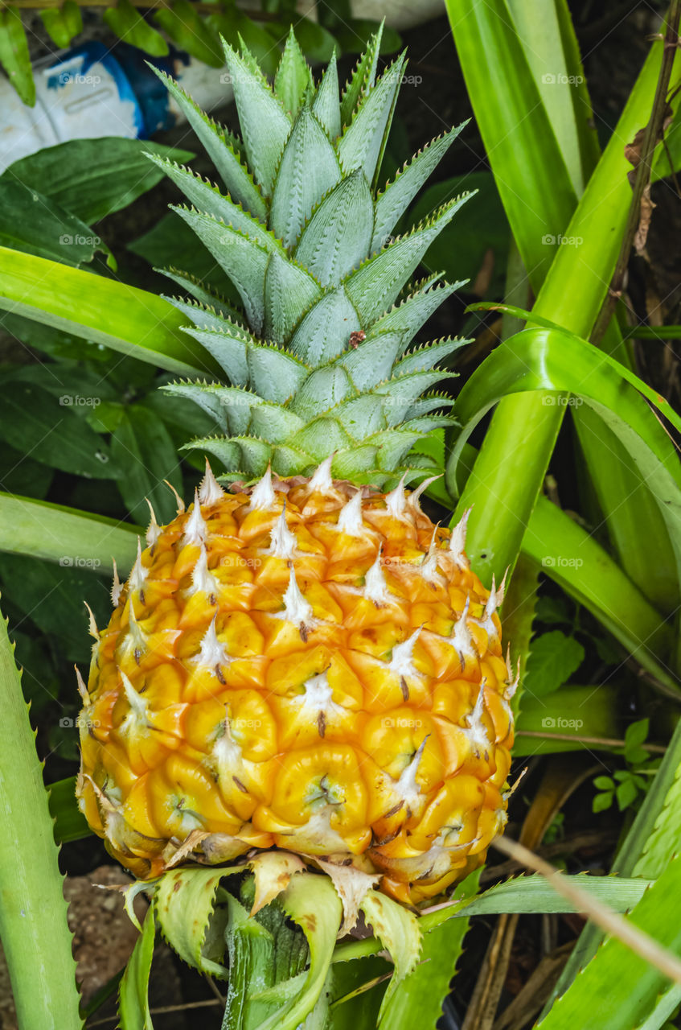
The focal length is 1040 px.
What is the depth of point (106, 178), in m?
0.41
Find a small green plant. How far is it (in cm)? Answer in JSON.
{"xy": [630, 776], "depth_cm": 40.4}
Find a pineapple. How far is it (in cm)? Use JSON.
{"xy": [306, 533], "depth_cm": 30.2}
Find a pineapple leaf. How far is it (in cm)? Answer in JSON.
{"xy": [257, 117], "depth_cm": 31.8}
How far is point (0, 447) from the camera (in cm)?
43.8
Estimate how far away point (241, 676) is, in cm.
28.4
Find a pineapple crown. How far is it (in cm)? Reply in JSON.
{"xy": [313, 277], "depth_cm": 31.1}
